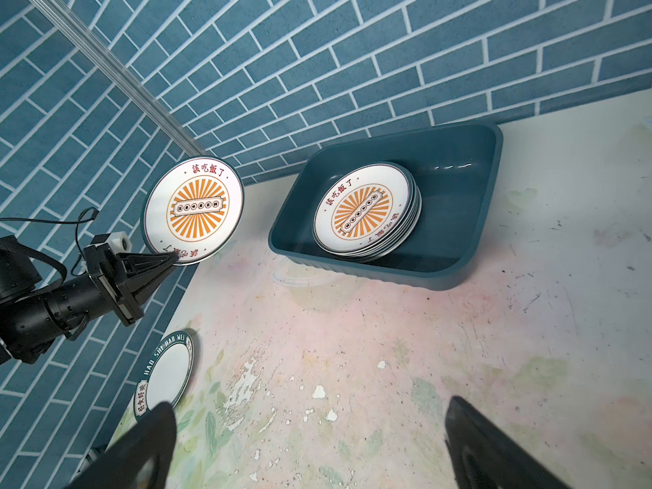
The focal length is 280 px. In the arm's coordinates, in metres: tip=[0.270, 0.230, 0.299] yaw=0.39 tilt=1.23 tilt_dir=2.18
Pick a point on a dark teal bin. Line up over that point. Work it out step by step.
Dark teal bin: at (458, 203)
Where the gripper would land: (453, 471)
Gap right in the picture ≈ 0.115 m
Gap up in the picture ≈ 0.308 m
Picture right, in the arm's axes = (cos(yaw), sin(yaw)) = (cos(0.39), sin(0.39)) = (0.925, 0.380)
Picture up, in the arm's axes = (-sin(yaw), cos(yaw)) = (-0.380, 0.925)
Move = gap right × picture right + gap up × picture up = 0.115 × (0.925, 0.380) + 0.308 × (-0.380, 0.925) = (-0.011, 0.329) m
New position = tip + move = (0.270, 0.230) + (-0.011, 0.329) = (0.259, 0.559) m
Length of the move = √((-0.011)² + 0.329²) = 0.329 m
Lined up before moving (within 0.02 m)? 0.329 ≥ 0.02, so no
